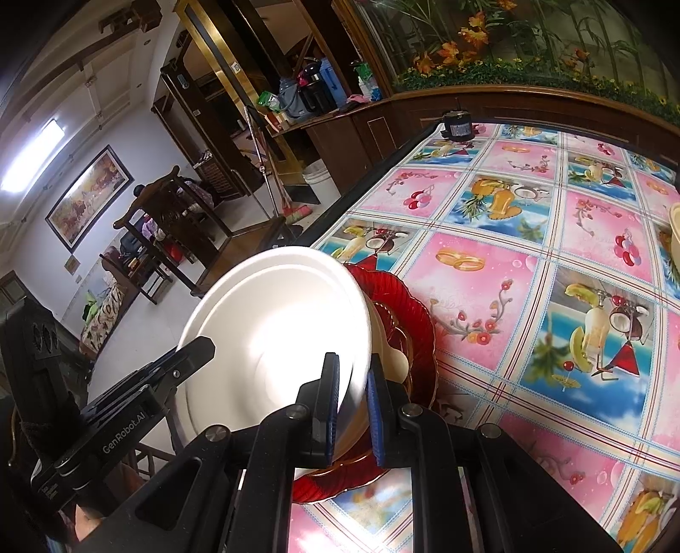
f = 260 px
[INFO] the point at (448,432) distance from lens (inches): 2.5
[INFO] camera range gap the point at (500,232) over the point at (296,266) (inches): 2.9
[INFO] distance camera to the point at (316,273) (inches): 6.6
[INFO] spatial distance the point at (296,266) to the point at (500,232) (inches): 8.8
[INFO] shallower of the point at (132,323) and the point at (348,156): point at (348,156)
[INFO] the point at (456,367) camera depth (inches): 7.4
